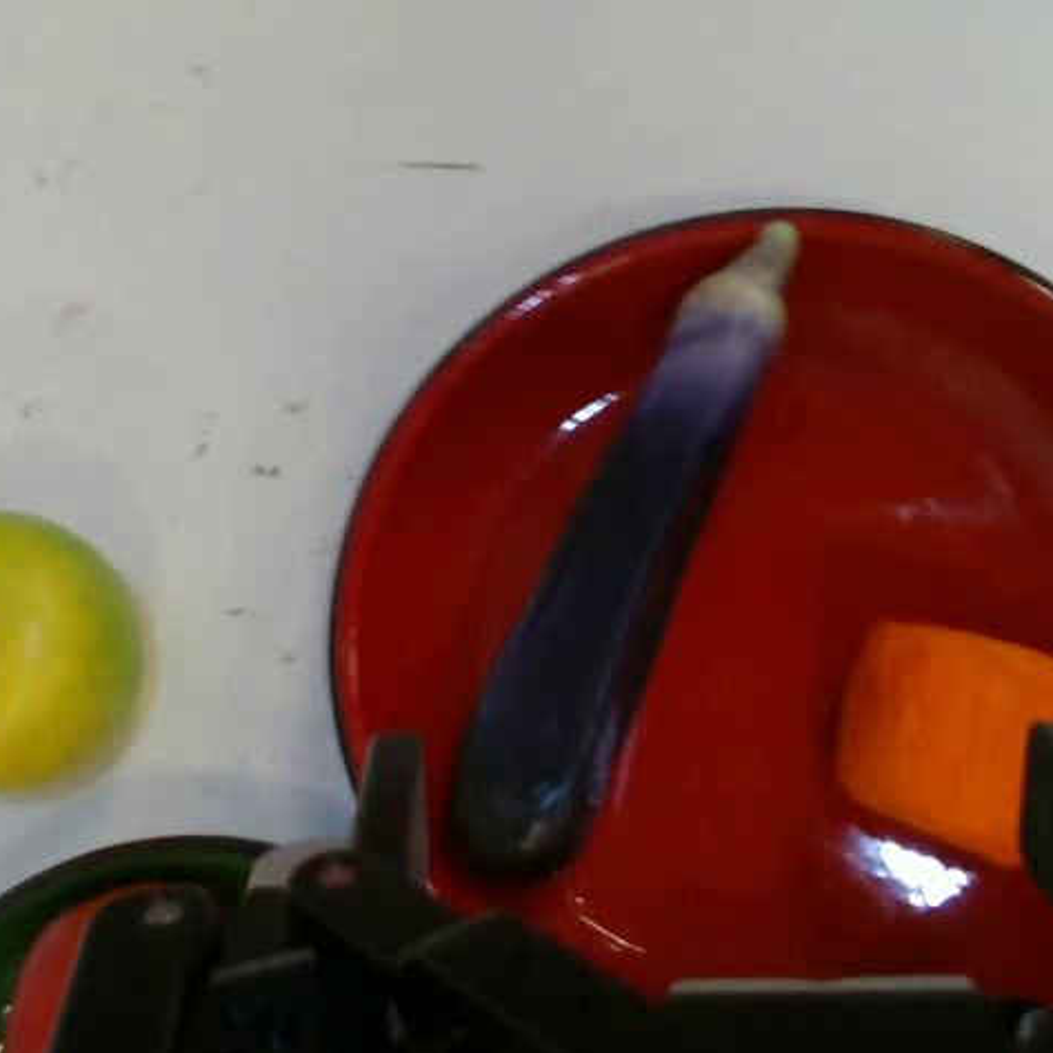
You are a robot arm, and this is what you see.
[request] the long purple eggplant broader than 90 millimeters
(yes/no)
[reply] no
[request] What is the longest dimension of the long purple eggplant, in millimeters?
[reply] 187 millimeters
[request] If I'm looking through this camera, how far away is the orange block, in millimeters?
[reply] 320 millimeters
